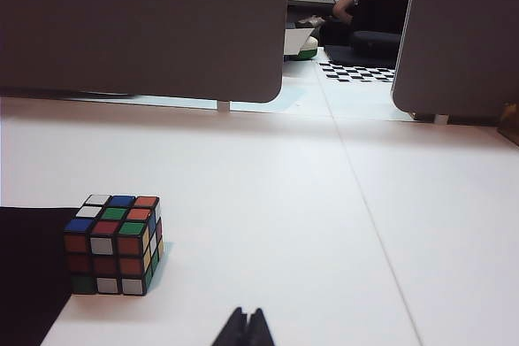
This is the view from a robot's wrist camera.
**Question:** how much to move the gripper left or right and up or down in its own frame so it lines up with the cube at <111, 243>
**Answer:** left 123 mm, then down 119 mm

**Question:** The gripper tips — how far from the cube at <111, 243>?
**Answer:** 233 mm

